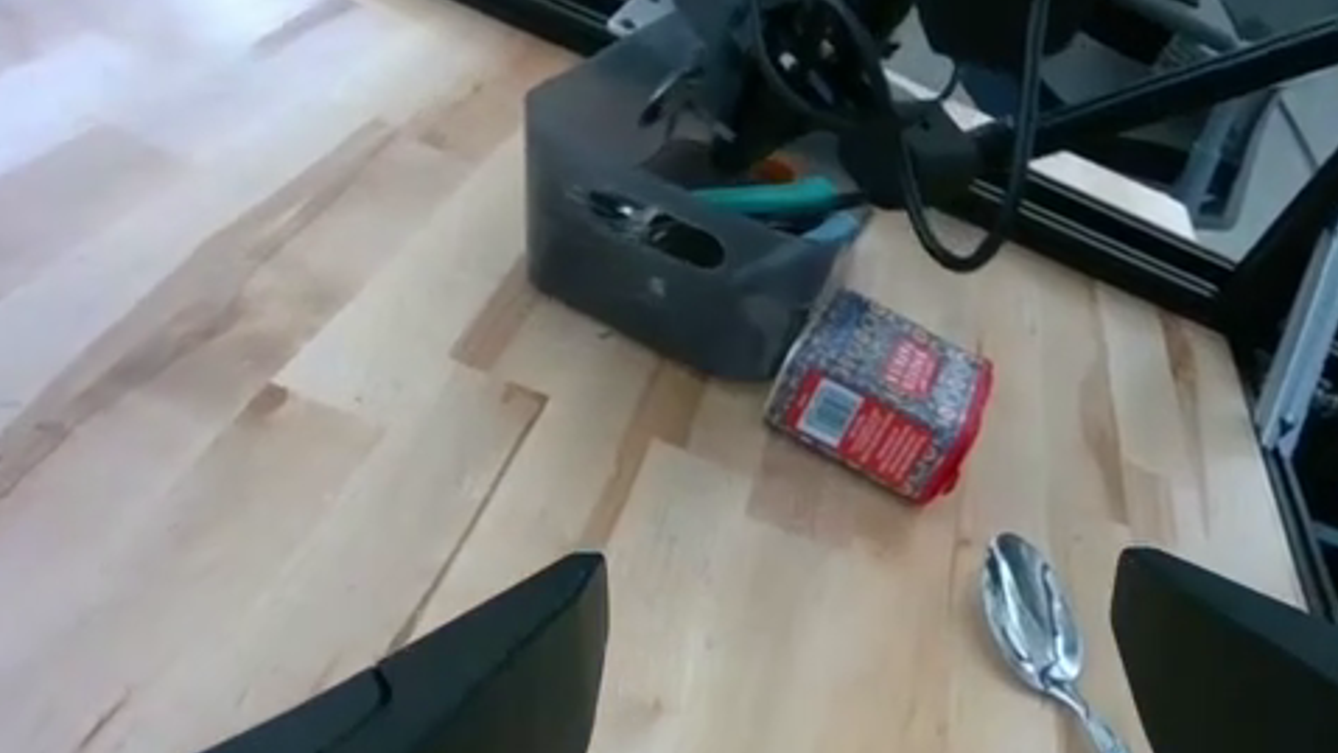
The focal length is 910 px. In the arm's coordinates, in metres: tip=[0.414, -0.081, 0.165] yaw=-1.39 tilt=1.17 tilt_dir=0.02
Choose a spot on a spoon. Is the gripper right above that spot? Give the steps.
Spoon: pixel (1034, 628)
Going straight down, the gripper lands: below the image
Error right in the image ≈ 0.154 m
Error up in the image ≈ 0.129 m
Image right, in the arm's axes = (cos(yaw), sin(yaw)) = (cos(-1.39), sin(-1.39)) = (0.180, -0.984)
Image up, in the arm's axes = (-sin(yaw), cos(yaw)) = (0.984, 0.180)
Move = error right · image right + error up · image up = 0.154 · (0.180, -0.984) + 0.129 · (0.984, 0.180) = (0.155, -0.128) m
New position = tip + move = (0.414, -0.081) + (0.155, -0.128) = (0.569, -0.209) m
Distance to move = √(0.155² + (-0.128)²) = 0.201 m
Lined up (within 0.02 m)? 0.201 ≥ 0.02, so no
